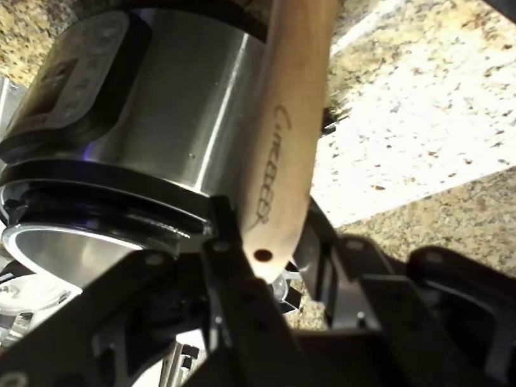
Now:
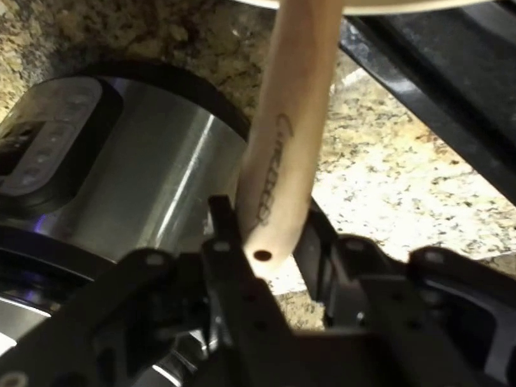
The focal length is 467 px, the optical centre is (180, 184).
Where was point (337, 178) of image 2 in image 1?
[380, 89]
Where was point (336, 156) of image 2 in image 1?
[377, 63]
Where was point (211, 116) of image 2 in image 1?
[244, 35]
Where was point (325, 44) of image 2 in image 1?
moved
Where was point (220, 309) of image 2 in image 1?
on the gripper
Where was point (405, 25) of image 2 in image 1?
out of view
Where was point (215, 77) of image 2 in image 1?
out of view
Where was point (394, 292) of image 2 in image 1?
on the gripper
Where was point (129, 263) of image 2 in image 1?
on the gripper
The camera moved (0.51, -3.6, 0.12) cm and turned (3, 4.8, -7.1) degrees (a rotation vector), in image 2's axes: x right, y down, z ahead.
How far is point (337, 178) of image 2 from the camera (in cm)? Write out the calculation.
In image 1: (380, 89)
Lens distortion: small
Without the rotation = (380, 89) rotated by (-3, -4.8, 7.1) degrees = (342, 139)
Shift in y = 139 - 178 = -39 px
Pixels from centre = 139 - 184 = -45 px
Depth = (focal length · move down - pixels from centre · move ahead) / shift = (467 · (-3.6) - (-45) · 0.12) / (-39) = (-1681.2 - (-5.4)) / (-39) = -1675.8 / (-39) = 43.0 cm
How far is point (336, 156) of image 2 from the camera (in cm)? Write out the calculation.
In image 1: (377, 63)
Lens distortion: small
Without the rotation = (377, 63) rotated by (-3, -4.8, 7.1) degrees = (342, 114)
Shift in y = 114 - 156 = -42 px
Pixels from centre = 114 - 184 = -70 px
Depth = (focal length · move down - pixels from centre · move ahead) / shift = (467 · (-3.6) - (-70) · 0.12) / (-42) = (-1681.2 - (-8.4)) / (-42) = -1672.8 / (-42) = 39.8 cm
